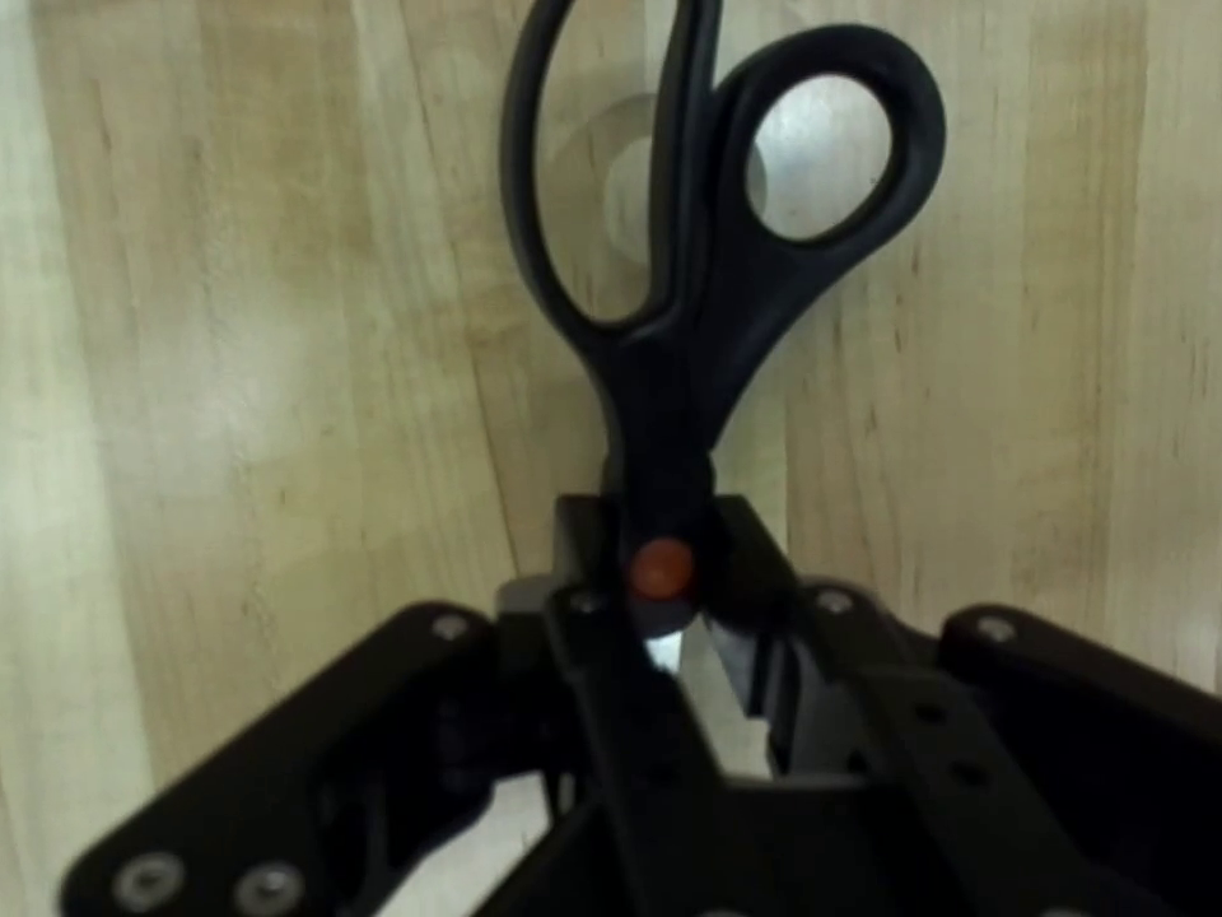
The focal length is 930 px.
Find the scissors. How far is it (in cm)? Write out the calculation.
Location: (740, 278)
Edge pixels: (640, 596), (733, 70)
Apparent span = √((733 − 640)² + (596 − 70)²) = 534 px
Actual span ≈ 8.5 cm
Distance from the camera = focal length × actual span / apparent span = 930 × 8.5 / 534 = 14.8 cm
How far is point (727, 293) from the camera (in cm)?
14.9
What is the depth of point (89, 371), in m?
0.167
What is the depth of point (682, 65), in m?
0.141
